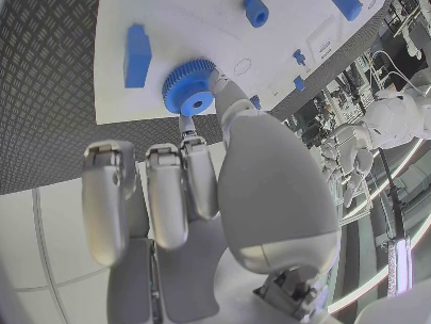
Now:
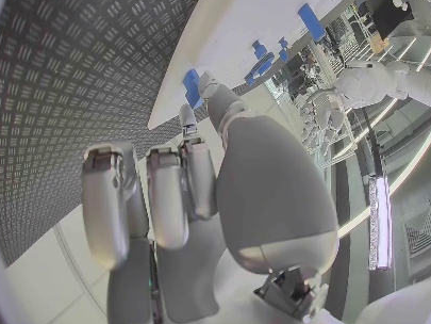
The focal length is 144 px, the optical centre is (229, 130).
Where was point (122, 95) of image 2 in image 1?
[71, 23]
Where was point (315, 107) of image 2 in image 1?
[338, 144]
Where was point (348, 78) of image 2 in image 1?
[380, 108]
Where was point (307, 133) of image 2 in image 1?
[327, 177]
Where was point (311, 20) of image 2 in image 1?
out of view
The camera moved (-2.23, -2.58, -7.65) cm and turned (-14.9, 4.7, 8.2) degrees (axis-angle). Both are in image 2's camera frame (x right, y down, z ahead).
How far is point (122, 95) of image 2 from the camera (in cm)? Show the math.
Match in image 1: (71, 23)
Lens distortion: too large to triangulate
Depth ≈ 10.2 cm
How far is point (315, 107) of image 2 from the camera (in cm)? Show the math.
Match in image 1: (338, 144)
Lens distortion: too large to triangulate
Depth ≈ 34.8 cm
